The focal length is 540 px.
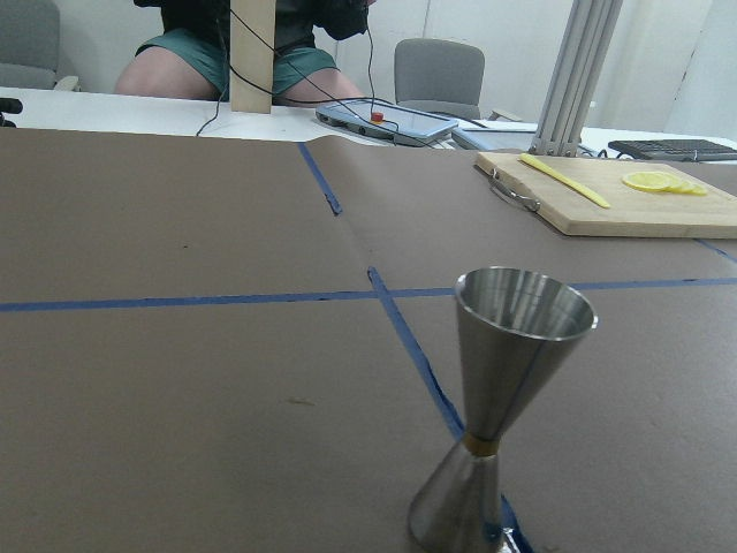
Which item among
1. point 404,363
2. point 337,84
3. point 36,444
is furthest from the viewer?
point 337,84

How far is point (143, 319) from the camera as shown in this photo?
34.2cm

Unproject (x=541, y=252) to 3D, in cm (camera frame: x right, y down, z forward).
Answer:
(16.6, -2.6, 51.5)

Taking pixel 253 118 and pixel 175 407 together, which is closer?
pixel 175 407

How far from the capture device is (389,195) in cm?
59.9

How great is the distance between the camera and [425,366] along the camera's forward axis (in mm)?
336

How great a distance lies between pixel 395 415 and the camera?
0.295 metres

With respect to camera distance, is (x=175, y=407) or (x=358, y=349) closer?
(x=175, y=407)

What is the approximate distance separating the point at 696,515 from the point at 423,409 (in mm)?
142

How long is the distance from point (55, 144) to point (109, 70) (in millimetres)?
1960

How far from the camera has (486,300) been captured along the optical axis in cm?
19.6

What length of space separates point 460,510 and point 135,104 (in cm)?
124.2

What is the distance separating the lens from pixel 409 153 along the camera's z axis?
759mm

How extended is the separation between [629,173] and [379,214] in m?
0.391

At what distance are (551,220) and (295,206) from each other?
273mm

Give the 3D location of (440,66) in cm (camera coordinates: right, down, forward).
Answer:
(30.5, -91.3, 229.3)

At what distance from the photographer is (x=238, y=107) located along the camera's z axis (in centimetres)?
126.7

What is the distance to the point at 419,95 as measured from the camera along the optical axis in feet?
7.618

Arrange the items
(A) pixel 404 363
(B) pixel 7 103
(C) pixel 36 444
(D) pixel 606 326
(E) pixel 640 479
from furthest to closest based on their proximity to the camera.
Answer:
(B) pixel 7 103 > (D) pixel 606 326 > (A) pixel 404 363 > (E) pixel 640 479 > (C) pixel 36 444

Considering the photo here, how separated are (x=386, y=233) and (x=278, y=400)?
0.817 ft

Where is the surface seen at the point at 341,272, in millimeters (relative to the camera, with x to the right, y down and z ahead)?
(-22, -6, 430)

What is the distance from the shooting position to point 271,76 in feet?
4.125

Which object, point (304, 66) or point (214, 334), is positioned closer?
point (214, 334)
